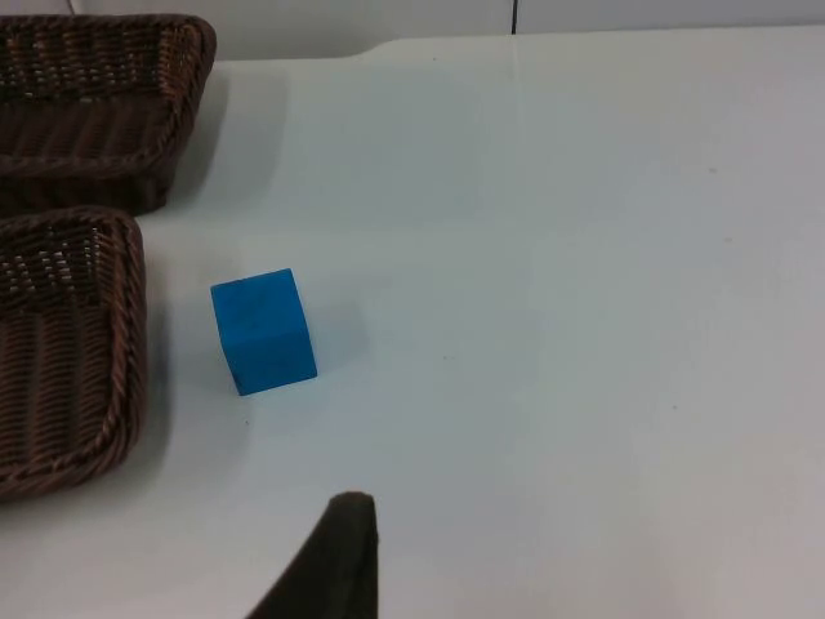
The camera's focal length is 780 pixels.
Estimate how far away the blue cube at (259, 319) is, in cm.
46.7
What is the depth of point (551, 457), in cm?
43.9
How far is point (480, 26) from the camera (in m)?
0.719
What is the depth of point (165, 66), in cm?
64.0
